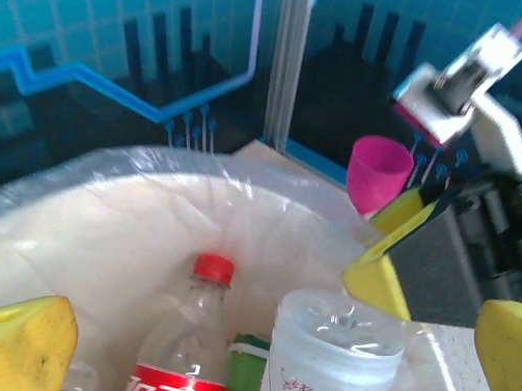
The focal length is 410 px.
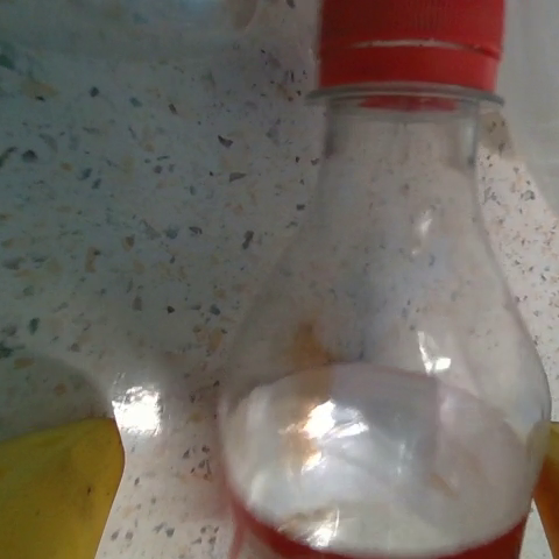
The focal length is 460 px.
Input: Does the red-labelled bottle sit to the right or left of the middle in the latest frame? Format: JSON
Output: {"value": "right"}
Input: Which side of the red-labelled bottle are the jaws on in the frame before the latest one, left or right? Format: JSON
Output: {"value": "right"}
